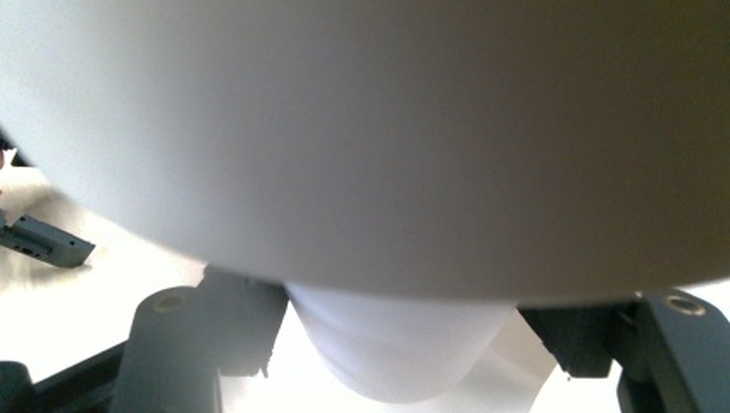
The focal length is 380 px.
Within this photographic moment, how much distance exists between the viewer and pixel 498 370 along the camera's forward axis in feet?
0.563

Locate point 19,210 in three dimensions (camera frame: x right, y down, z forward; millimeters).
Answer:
(-256, 4, 276)

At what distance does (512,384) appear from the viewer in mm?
168

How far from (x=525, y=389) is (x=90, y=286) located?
25.1 centimetres

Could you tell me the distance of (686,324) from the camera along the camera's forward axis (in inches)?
2.38

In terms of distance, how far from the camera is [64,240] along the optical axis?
0.221 metres

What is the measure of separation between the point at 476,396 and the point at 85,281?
236 millimetres

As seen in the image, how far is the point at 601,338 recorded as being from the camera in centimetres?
7.5

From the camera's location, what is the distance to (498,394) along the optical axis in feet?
0.554

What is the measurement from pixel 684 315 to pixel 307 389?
162 millimetres

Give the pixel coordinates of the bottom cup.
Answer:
(400, 357)

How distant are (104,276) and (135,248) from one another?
2.7 cm

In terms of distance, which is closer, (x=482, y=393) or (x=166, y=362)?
(x=166, y=362)

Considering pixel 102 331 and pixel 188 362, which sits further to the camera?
pixel 102 331

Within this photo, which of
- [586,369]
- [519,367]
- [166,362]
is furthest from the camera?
[519,367]

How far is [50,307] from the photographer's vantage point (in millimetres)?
215

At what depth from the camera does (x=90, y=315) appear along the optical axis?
0.695ft

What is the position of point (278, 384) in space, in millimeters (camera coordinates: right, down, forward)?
(-43, 89, 185)
